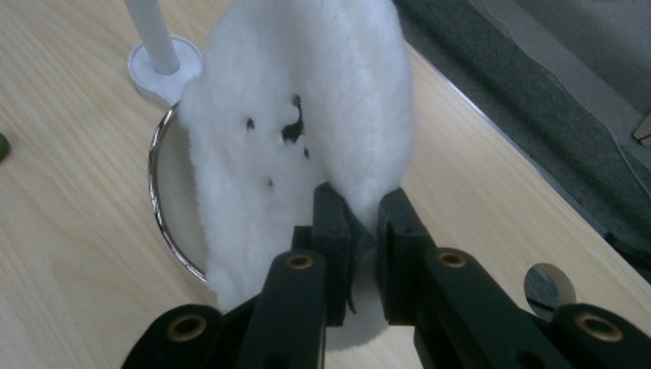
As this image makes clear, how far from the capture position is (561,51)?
1225 millimetres

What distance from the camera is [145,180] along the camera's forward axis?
0.252 m

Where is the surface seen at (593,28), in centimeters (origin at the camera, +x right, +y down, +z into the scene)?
(104.1, -60.3, 128.5)

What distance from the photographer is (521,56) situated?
3.900 ft

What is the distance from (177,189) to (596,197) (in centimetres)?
128.4

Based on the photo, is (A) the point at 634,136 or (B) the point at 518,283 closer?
(B) the point at 518,283

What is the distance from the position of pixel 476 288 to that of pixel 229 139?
4.47 inches

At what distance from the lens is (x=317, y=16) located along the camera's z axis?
8.4 centimetres

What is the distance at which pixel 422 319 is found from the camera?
0.245 ft

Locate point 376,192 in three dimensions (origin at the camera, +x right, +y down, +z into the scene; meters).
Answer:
(0.014, 0.002, 0.088)

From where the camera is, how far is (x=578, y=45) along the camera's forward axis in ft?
4.090

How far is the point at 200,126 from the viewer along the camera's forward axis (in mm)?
161

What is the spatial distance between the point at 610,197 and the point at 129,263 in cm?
133.4

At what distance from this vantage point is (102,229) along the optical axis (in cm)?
23.5

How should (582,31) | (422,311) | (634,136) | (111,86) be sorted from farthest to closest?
(582,31) > (634,136) > (111,86) > (422,311)

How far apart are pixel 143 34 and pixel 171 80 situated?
39 mm

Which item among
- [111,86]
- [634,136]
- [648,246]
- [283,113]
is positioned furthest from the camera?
[634,136]

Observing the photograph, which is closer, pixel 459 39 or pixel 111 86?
pixel 111 86

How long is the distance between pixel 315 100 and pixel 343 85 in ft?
0.034

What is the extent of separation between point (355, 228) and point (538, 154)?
46.96 inches

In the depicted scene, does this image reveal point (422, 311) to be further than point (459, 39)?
No

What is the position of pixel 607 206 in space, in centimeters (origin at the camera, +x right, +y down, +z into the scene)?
(89.1, 7.1, 104.5)

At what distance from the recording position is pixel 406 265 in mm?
78
